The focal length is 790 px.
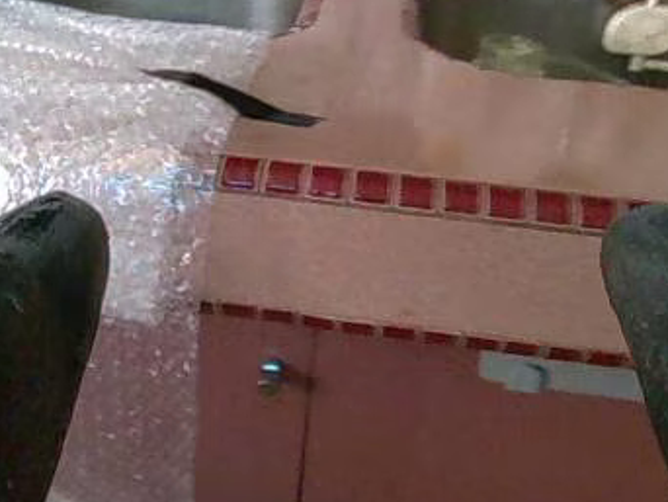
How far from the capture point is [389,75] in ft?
1.53

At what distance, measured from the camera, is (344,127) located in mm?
393

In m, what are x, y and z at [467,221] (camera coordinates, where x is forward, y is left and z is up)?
(0.344, -0.057, 0.013)

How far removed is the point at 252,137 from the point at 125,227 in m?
0.08

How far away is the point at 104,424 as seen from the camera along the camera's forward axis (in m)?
0.39

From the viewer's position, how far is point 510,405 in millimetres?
476

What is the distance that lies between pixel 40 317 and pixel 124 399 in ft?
1.02

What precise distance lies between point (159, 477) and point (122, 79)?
0.20 metres

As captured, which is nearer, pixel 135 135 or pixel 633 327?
pixel 633 327

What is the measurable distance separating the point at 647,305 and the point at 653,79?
0.76 metres

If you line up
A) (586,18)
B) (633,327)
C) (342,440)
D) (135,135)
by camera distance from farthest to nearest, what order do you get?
(586,18)
(342,440)
(135,135)
(633,327)

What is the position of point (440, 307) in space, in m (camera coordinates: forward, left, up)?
(0.372, -0.048, -0.025)

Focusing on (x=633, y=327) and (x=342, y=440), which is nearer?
(x=633, y=327)

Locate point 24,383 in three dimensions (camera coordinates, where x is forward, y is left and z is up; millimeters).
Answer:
(74, 29, -12)

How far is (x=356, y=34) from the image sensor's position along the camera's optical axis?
532 mm

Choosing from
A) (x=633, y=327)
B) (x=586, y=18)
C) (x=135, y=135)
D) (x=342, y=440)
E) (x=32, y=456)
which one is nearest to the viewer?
(x=32, y=456)

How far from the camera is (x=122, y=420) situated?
15.06 inches

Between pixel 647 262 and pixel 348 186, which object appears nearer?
pixel 647 262

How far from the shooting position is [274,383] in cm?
48.2

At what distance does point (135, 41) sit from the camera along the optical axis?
0.42 metres

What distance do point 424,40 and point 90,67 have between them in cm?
24.1

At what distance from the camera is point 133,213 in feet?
1.10
